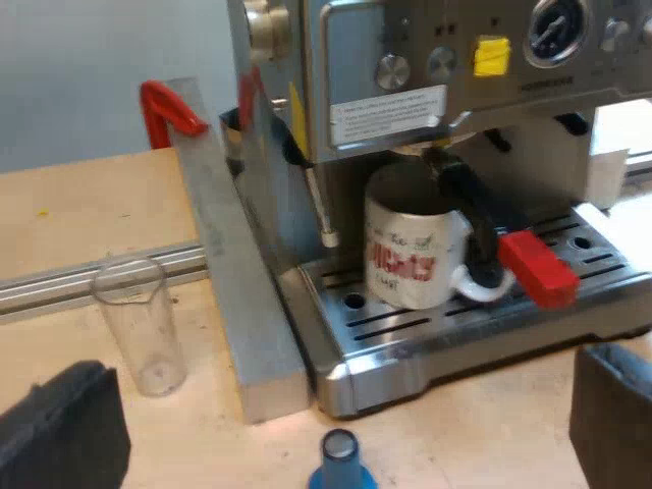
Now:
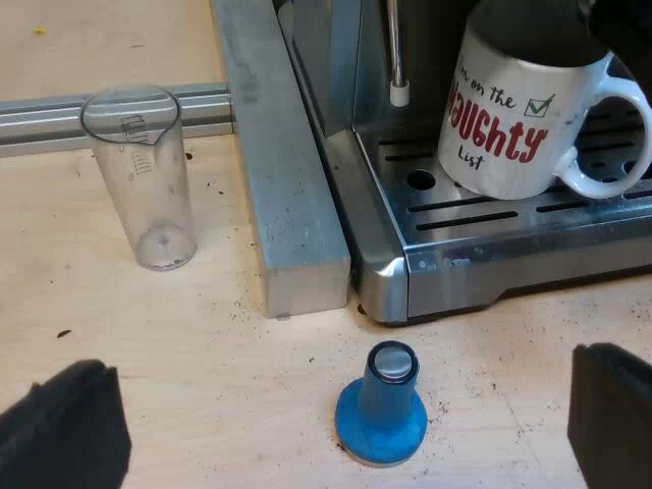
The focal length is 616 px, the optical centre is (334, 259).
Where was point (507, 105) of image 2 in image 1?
[401, 243]
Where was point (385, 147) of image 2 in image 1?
[326, 278]
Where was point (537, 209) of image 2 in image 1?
[445, 314]
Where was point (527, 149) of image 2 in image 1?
[425, 271]
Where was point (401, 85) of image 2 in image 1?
[330, 232]
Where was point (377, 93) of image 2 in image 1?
[313, 239]
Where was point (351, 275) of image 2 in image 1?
[310, 382]
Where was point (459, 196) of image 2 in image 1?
[386, 310]
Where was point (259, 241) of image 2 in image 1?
[234, 364]
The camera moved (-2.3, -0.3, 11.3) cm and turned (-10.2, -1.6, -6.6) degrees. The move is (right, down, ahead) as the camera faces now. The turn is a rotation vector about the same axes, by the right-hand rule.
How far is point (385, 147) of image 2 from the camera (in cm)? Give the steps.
Match in image 1: (326, 278)
Lens distortion: small
With the camera's turn undone = (326, 278) rotated by (10.2, 1.6, 6.6) degrees = (347, 168)
Disparity in x = 347 − 385 = -38 px
Pixels from centre = 347 − 334 = 13 px
Depth = (focal length × move right − pixels from centre × move ahead) / disparity = (616 × (-2.3) − 13 × 11.3) / (-38) = (-1416.8 − 146.9) / (-38) = -1563.7 / (-38) = 41.1 cm
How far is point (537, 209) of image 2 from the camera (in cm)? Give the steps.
Match in image 1: (445, 314)
Lens distortion: small
With the camera's turn undone = (445, 314) rotated by (10.2, 1.6, 6.6) degrees = (462, 218)
Disparity in x = 462 − 537 = -75 px
Pixels from centre = 462 − 334 = 128 px
Depth = (focal length × move right − pixels from centre × move ahead) / disparity = (616 × (-2.3) − 128 × 11.3) / (-75) = (-1416.8 − 1446.4) / (-75) = -2863.2 / (-75) = 38.2 cm
